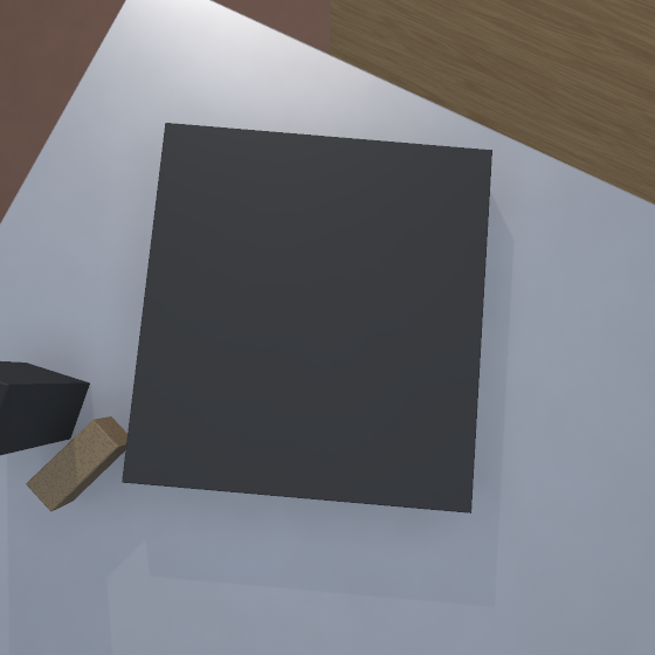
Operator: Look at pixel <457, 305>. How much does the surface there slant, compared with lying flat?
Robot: Approx. 0 degrees
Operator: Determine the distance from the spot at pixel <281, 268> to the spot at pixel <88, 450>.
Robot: Approx. 6 in
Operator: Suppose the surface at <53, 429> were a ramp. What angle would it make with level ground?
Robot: Approx. 90 degrees
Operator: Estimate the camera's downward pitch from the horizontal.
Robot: Approx. 84 degrees
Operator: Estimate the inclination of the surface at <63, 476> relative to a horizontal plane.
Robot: Approx. 0 degrees
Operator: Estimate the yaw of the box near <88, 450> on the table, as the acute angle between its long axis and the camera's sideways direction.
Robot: Approx. 44 degrees
